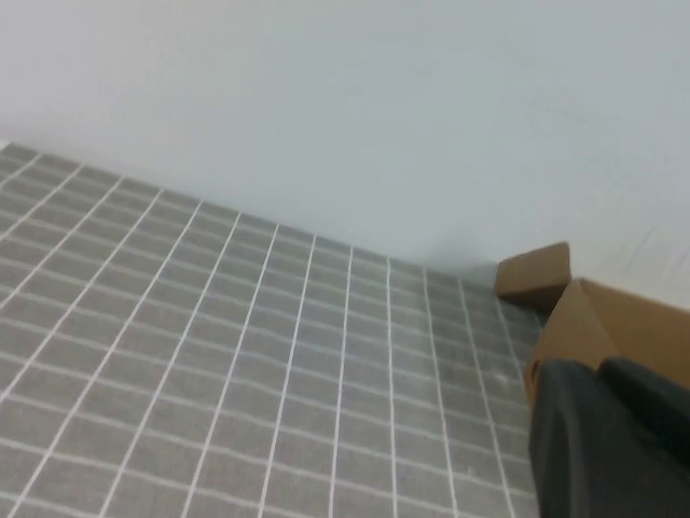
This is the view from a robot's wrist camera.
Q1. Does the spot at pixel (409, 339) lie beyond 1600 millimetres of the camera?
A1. No

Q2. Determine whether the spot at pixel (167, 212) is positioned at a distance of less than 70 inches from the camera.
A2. Yes

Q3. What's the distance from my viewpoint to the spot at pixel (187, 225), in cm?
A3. Maybe 75 centimetres.

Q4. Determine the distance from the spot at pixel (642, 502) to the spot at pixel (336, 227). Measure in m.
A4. It comes to 0.76 metres.

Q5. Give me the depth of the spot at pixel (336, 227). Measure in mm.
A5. Roughly 814 millimetres.

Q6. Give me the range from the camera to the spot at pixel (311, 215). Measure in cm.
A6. Approximately 81 centimetres.

